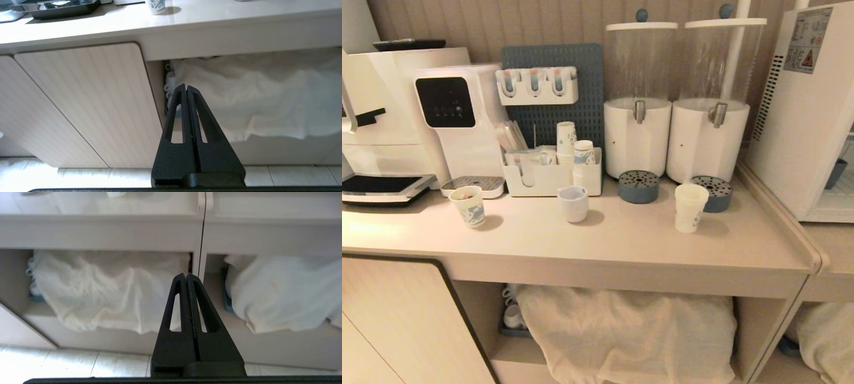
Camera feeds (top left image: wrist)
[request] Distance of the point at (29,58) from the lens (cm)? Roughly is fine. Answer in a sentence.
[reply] Relative to the camera, the point at (29,58) sits at a depth of 55 cm.
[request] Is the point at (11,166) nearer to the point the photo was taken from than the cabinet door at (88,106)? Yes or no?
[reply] no
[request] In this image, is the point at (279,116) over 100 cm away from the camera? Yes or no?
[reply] no
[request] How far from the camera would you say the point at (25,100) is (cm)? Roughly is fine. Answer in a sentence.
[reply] The point at (25,100) has a depth from the camera of 70 cm.
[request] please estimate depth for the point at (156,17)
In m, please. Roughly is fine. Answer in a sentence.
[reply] The estimated depth of the point at (156,17) from the camera is 0.51 m.
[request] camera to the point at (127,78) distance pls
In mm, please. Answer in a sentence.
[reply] Seen from the camera, the point at (127,78) lies at a depth of 579 mm.
